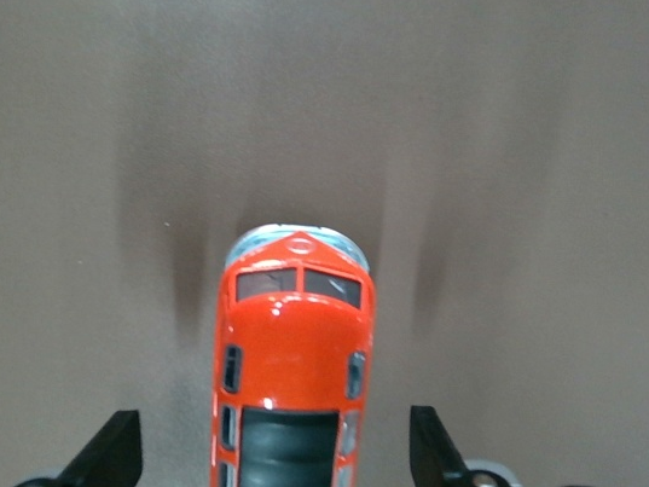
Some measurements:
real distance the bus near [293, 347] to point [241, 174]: 70 mm
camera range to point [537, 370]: 192 mm
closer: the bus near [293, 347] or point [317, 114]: The bus near [293, 347]
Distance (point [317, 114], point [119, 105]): 69 mm
